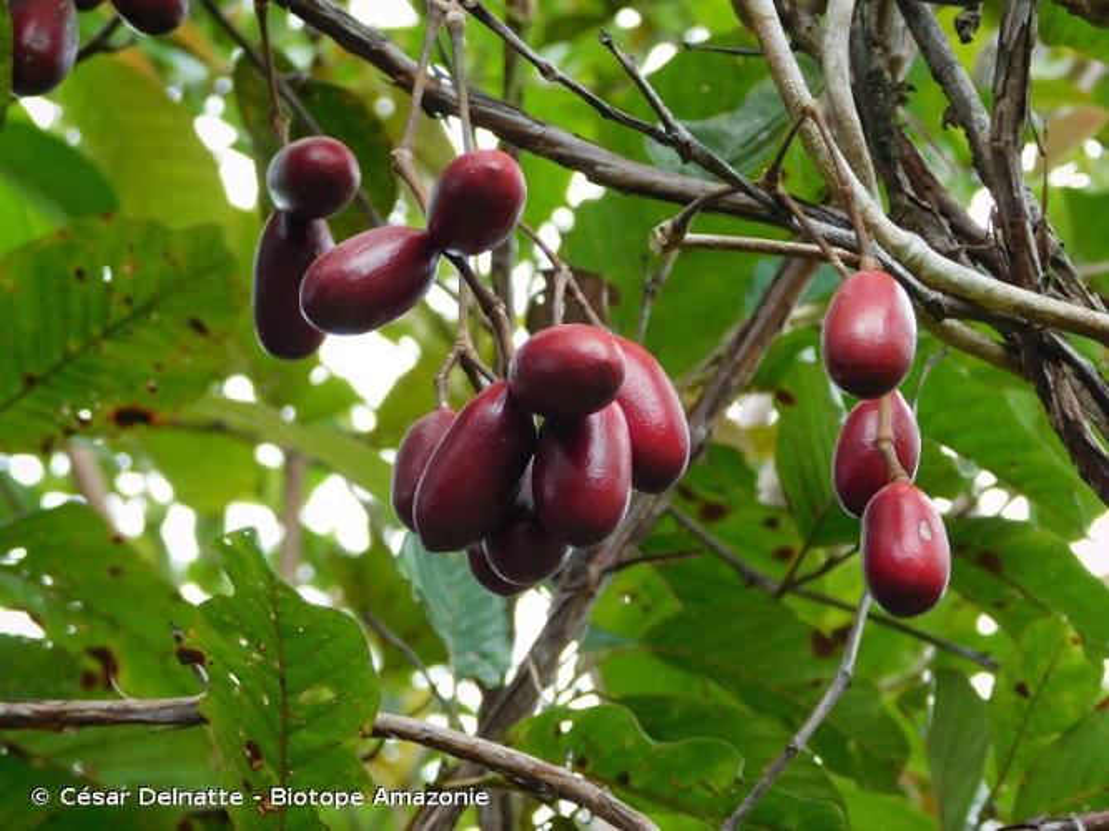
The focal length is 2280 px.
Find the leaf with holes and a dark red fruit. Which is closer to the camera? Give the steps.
Leaf with holes: at (637, 760), depth ~ 55.7 cm
Dark red fruit: at (474, 471), depth ~ 44.0 cm
Depths: 44.0 < 55.7
Answer: dark red fruit
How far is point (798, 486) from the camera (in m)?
0.68
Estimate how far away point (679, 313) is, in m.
0.70
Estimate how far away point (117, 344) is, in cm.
67.2
